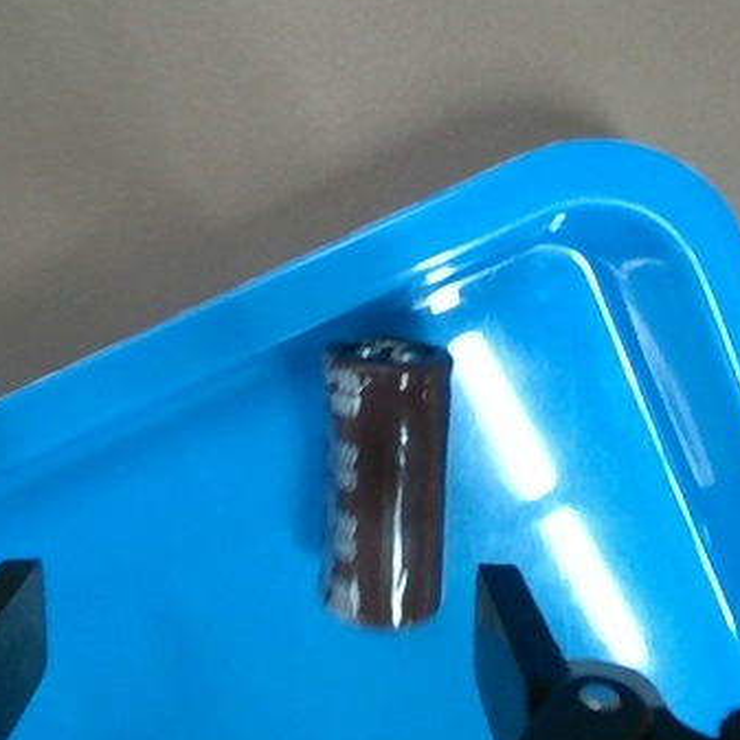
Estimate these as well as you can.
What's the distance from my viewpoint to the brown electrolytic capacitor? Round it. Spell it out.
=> Nineteen centimetres
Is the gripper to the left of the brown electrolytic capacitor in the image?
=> Yes
